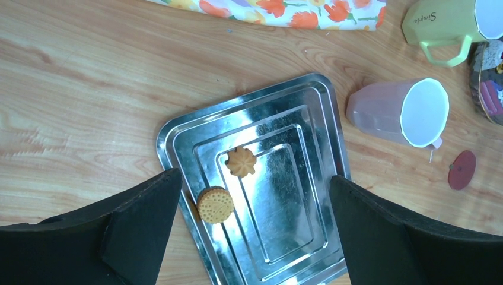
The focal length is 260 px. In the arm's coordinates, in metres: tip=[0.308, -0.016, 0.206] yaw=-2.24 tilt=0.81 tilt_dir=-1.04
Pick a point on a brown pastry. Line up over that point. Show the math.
Brown pastry: at (241, 160)
Where the gripper would land: (202, 140)
Error right in the picture ~ 0.052 m
Error up in the picture ~ -0.028 m
Picture right, in the arm's axes = (cos(yaw), sin(yaw)) = (cos(-2.24), sin(-2.24)) = (-0.620, -0.784)
Picture up, in the arm's axes = (-sin(yaw), cos(yaw)) = (0.784, -0.620)
Move = error right * picture right + error up * picture up = 0.052 * (-0.620, -0.784) + (-0.028) * (0.784, -0.620) = (-0.054, -0.023) m
Target = tip + move = (0.308, -0.016) + (-0.054, -0.023) = (0.254, -0.039) m
Length of the move = sqrt((-0.054)**2 + (-0.023)**2) = 0.059 m
Lined up before moving (within 0.02 m)? 0.059 >= 0.02, so no
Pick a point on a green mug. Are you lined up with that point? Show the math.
Green mug: at (442, 23)
Where the gripper would land: (202, 140)
Error right in the picture ~ 0.311 m
Error up in the picture ~ 0.162 m
Picture right, in the arm's axes = (cos(yaw), sin(yaw)) = (cos(-2.24), sin(-2.24)) = (-0.620, -0.784)
Picture up, in the arm's axes = (-sin(yaw), cos(yaw)) = (0.784, -0.620)
Move = error right * picture right + error up * picture up = 0.311 * (-0.620, -0.784) + 0.162 * (0.784, -0.620) = (-0.066, -0.344) m
Target = tip + move = (0.308, -0.016) + (-0.066, -0.344) = (0.242, -0.360) m
Length of the move = sqrt((-0.066)**2 + (-0.344)**2) = 0.350 m
Lined up (within 0.02 m)? 0.350 >= 0.02, so no
